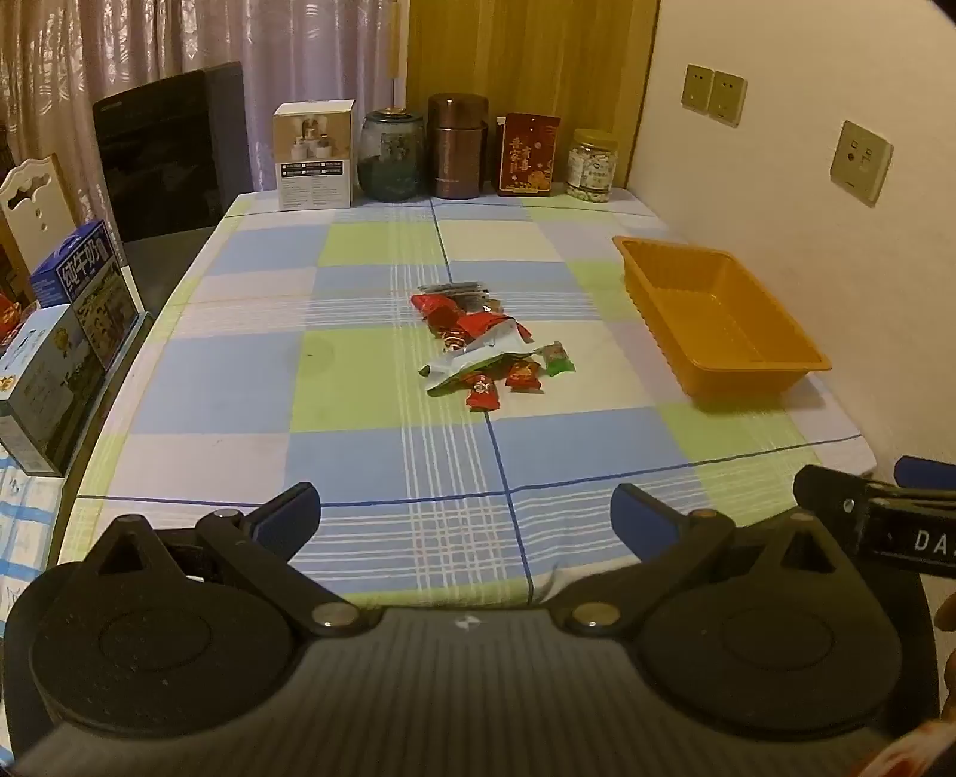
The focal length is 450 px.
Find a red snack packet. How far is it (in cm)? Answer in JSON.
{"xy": [483, 397], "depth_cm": 40.7}
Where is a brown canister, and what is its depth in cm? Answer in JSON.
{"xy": [456, 117], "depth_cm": 69.1}
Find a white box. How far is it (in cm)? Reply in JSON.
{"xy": [310, 133], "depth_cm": 62.9}
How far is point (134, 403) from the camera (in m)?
0.371
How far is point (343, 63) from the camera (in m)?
1.246
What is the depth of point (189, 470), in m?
0.324
